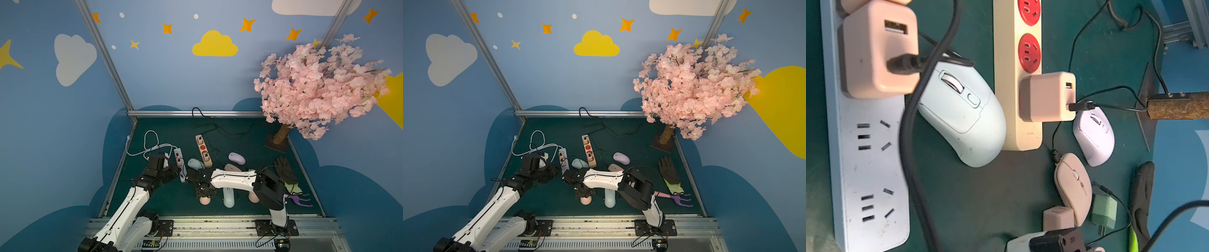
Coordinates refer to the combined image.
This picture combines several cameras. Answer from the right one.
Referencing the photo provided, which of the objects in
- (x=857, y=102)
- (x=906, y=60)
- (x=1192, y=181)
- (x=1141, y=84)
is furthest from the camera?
(x=1192, y=181)

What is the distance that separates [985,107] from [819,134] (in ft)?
0.397

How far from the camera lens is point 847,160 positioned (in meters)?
0.145

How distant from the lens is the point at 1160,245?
72.6cm

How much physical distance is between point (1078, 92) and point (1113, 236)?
283 millimetres

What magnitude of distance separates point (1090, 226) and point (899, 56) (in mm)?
424

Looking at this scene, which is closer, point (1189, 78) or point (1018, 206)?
point (1018, 206)

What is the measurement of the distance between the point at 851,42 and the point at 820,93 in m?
0.053

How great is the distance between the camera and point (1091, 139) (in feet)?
1.321

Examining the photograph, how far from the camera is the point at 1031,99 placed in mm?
253

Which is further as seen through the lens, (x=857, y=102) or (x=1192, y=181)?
(x=1192, y=181)

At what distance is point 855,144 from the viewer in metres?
0.148

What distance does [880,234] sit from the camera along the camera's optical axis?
16.2 centimetres

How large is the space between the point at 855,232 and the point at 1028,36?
21.9 cm

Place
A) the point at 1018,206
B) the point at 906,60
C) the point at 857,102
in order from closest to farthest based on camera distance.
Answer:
the point at 906,60 < the point at 857,102 < the point at 1018,206

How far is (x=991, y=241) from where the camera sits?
0.279m

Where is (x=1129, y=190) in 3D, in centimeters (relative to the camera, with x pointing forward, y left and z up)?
(59.4, -24.4, -12.5)

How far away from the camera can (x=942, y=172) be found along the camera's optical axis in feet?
0.754

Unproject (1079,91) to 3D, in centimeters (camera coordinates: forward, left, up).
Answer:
(42.2, -10.4, 4.8)

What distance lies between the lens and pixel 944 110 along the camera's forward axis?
201 millimetres

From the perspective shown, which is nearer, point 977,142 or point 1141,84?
point 977,142

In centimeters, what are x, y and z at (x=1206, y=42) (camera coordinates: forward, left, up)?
(74.7, -48.4, 19.4)

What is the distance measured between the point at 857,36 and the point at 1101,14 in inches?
17.44
